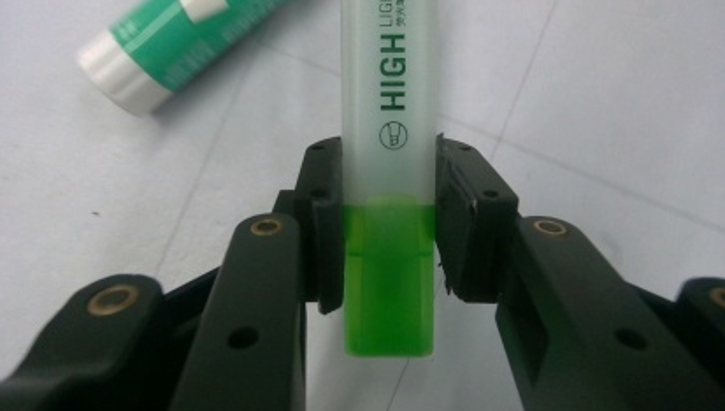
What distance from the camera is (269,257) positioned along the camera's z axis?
0.230 ft

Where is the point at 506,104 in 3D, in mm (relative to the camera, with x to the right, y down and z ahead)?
(50, -35, 131)

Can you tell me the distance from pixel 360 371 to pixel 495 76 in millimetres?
112

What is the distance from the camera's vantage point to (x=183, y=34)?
11.7 centimetres

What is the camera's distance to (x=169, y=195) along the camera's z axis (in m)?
0.14

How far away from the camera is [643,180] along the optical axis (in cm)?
12.7

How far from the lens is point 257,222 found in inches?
3.16

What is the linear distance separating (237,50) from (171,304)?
0.10 meters

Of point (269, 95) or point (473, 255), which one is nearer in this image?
point (473, 255)

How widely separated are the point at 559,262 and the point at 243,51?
124mm

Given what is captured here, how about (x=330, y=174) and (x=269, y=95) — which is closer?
(x=330, y=174)

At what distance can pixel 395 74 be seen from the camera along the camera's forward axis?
86 mm

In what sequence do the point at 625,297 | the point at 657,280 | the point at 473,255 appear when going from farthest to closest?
the point at 657,280
the point at 473,255
the point at 625,297

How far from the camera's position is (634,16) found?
0.427 feet

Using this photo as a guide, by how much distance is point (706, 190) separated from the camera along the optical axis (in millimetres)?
126

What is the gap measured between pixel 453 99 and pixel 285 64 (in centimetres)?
6.1

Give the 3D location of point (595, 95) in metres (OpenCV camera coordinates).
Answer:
(0.080, -0.037, 0.129)

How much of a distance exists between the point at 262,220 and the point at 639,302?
2.75 inches

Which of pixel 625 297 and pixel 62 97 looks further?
pixel 62 97

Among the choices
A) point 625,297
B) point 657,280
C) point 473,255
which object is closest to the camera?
point 625,297

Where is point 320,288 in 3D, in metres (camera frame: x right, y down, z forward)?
(-0.009, 0.018, 0.084)

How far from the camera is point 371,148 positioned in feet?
0.28

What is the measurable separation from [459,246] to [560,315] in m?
0.03
